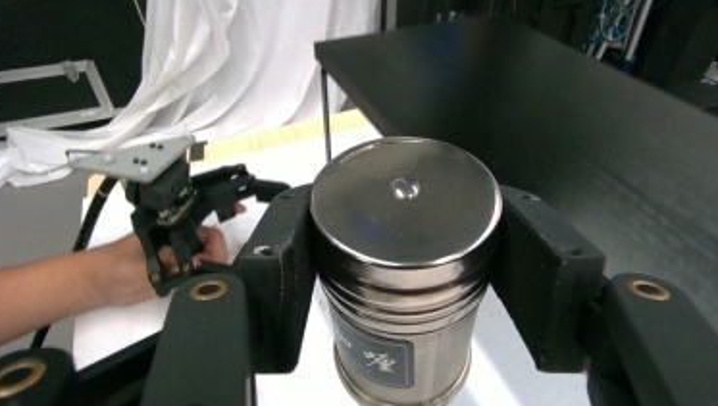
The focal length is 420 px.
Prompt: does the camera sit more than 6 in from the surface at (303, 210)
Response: no

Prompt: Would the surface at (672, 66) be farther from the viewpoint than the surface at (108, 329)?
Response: yes

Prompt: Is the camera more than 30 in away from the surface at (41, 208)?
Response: yes

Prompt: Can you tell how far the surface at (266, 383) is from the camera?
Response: 14.2 in

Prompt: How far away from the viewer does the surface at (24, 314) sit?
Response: 14.5 in

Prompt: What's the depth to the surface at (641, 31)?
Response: 81.7 in

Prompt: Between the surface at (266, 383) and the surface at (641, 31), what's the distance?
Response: 98.9 in

